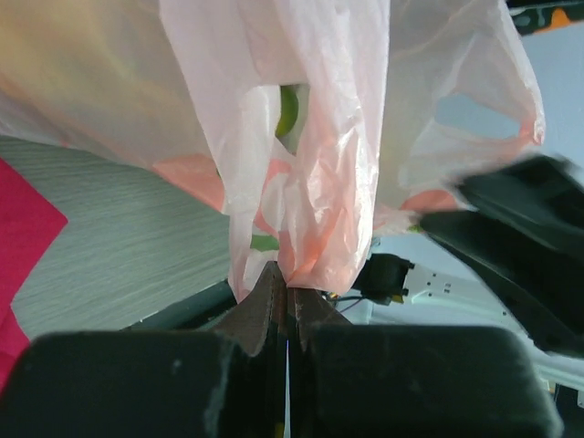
the point at <561, 400> depth value: 82.7 cm
distance from camera to the point at <57, 235>: 25.1 cm
distance from camera to the point at <567, 149>: 72.0 cm
measured depth of the point at <563, 402>: 82.3 cm
the point at <22, 299> / the point at <1, 226> distance: 5.8 cm
